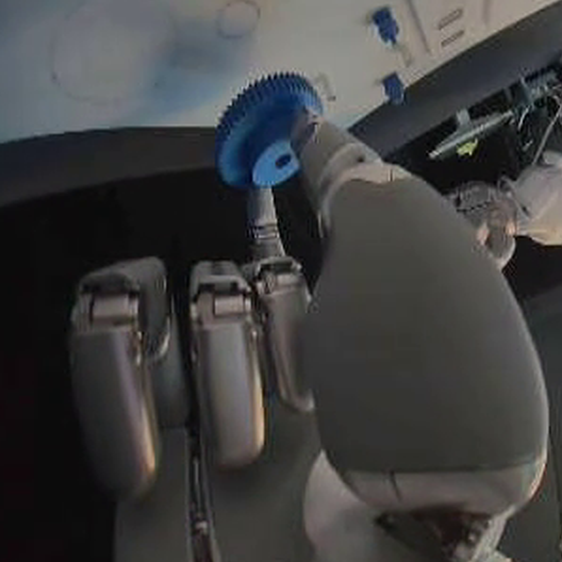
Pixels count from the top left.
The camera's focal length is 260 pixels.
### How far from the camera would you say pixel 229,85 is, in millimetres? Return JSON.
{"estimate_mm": 157}

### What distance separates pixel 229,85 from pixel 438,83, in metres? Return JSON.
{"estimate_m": 0.319}

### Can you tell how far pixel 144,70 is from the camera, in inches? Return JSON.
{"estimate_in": 4.4}

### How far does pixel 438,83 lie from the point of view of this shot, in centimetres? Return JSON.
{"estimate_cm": 27.7}

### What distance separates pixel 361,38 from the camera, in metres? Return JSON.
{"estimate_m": 0.149}

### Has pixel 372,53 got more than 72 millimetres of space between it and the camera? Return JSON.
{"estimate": true}

